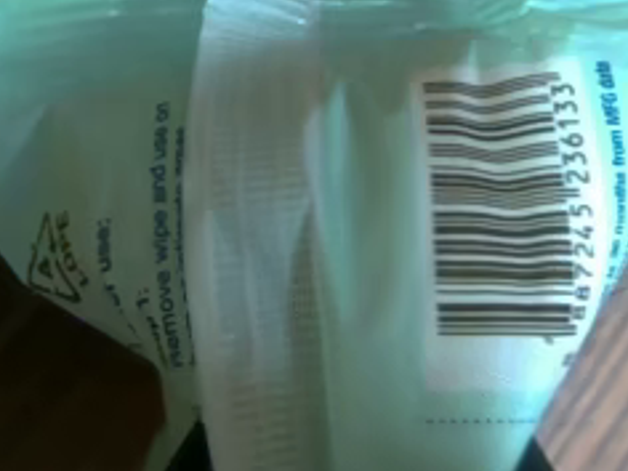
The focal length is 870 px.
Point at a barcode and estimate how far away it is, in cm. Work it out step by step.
Location: (504, 179)
Edges: (500, 80), (517, 337)
Span in pixels = √((517 - 500)² + (337 - 80)²) = 258 px
Real span ≈ 2.1 cm
Distance = focal length × real span / span in pixels = 870 × 2.1 / 258 = 7.1 cm
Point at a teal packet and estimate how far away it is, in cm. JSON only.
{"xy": [443, 123], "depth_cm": 7.1}
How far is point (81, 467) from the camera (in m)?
0.131
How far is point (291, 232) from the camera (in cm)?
6.8
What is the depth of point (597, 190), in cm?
7.1
